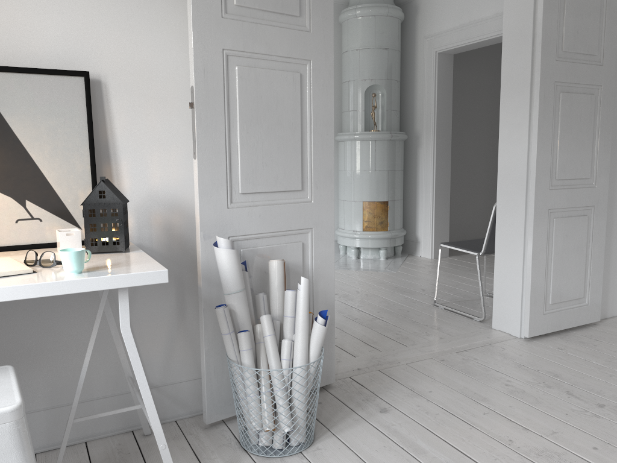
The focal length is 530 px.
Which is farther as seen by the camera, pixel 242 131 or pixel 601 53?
pixel 601 53

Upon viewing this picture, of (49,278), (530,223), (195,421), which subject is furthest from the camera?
(530,223)

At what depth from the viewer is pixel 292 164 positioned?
2261mm

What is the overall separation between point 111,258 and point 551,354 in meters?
2.40

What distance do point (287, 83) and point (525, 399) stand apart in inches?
68.2

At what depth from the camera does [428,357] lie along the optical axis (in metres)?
2.90

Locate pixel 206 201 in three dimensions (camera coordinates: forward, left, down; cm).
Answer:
(204, 39, -11)

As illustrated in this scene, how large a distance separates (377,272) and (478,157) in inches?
110

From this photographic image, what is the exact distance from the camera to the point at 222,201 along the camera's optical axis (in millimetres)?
2079

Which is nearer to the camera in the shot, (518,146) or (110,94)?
(110,94)

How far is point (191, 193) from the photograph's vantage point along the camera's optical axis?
7.10 ft

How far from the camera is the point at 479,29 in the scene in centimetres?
489

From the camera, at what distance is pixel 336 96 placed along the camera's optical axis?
5871 mm

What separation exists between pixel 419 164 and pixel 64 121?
442cm

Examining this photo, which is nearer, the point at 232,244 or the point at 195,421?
the point at 232,244

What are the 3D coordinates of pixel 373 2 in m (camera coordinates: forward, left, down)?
(5.37, -0.65, -2.28)

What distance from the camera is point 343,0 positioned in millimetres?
5721

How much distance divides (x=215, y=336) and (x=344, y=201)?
375 cm

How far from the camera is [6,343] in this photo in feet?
6.27

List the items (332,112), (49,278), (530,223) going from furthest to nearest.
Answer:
(530,223)
(332,112)
(49,278)

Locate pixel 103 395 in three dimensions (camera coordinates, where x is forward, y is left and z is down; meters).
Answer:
(2.09, 0.80, 0.65)

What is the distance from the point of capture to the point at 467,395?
8.00 feet

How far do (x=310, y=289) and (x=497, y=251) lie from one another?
148 centimetres
